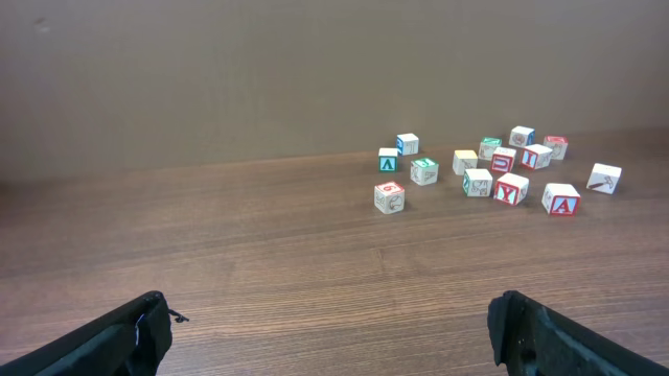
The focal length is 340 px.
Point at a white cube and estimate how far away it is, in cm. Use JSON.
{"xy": [604, 177], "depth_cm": 46.0}
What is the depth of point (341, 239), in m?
0.412
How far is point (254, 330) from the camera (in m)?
0.303
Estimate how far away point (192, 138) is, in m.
0.609
